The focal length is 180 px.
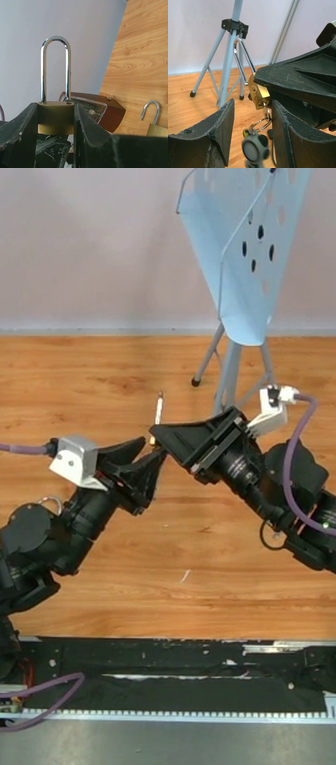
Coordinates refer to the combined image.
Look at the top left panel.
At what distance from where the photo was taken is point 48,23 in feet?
2.305

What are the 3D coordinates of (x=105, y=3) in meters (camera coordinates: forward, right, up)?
(0.804, 0.091, 0.358)

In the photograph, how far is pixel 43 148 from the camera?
5.51 inches

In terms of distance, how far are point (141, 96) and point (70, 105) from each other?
0.442m

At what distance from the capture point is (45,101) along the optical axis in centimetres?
14.3

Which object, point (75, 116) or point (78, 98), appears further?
point (78, 98)

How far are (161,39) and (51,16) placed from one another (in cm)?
41.6

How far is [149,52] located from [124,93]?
14.9 centimetres

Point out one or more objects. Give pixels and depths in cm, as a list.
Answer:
- brass padlock (54, 119): 13.5 cm

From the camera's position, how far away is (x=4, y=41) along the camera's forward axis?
63.5 centimetres

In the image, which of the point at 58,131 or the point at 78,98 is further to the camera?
the point at 78,98

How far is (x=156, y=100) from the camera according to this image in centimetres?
49.2

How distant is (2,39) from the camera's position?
631mm

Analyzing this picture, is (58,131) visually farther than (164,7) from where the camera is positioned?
No

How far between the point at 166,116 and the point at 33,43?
519 mm

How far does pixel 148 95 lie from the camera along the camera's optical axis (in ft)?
1.704

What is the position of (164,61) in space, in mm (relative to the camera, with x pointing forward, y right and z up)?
(510, 217, 61)

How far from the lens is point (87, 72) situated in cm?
78.8
